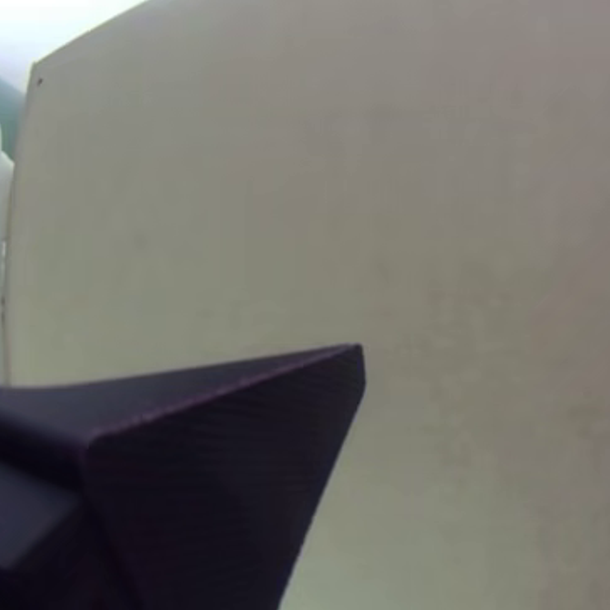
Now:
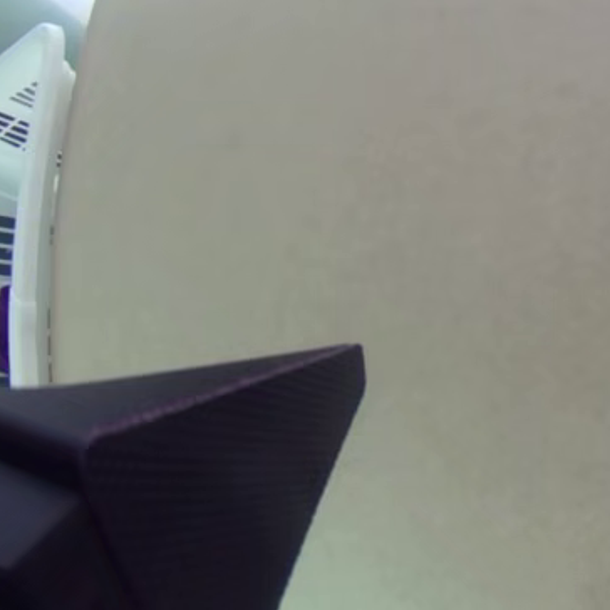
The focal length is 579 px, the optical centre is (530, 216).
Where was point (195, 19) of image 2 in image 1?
[108, 121]
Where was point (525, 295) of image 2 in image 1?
[387, 380]
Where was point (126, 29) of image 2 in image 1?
[52, 128]
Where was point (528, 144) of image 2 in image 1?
[383, 242]
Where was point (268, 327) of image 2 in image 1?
hidden
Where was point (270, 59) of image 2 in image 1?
[170, 163]
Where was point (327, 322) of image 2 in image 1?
hidden
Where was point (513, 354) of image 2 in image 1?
[380, 431]
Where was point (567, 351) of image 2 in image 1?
[425, 428]
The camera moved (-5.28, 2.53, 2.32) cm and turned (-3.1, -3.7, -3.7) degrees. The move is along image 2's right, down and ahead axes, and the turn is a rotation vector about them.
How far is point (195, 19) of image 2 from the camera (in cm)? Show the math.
Match in image 1: (108, 121)
Lens distortion: too large to triangulate
Depth ≈ 31.5 cm
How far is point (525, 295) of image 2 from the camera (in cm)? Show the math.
Match in image 1: (387, 380)
Lens distortion: too large to triangulate
Depth ≈ 24.4 cm
